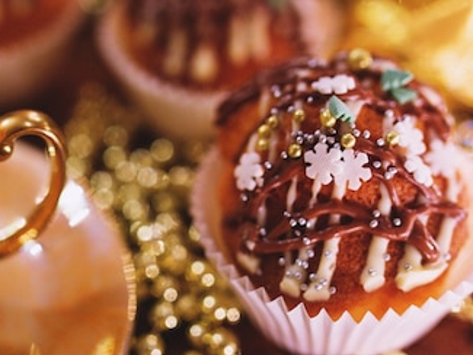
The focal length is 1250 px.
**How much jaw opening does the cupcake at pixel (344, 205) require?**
The width of the cupcake at pixel (344, 205) is 7.0 cm.

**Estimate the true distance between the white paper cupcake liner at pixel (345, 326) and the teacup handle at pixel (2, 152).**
The Euclidean distance from the white paper cupcake liner at pixel (345, 326) to the teacup handle at pixel (2, 152) measures 8.7 cm.

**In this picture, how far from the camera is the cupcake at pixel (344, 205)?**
Measured from the camera, the cupcake at pixel (344, 205) is 27.9 cm away.

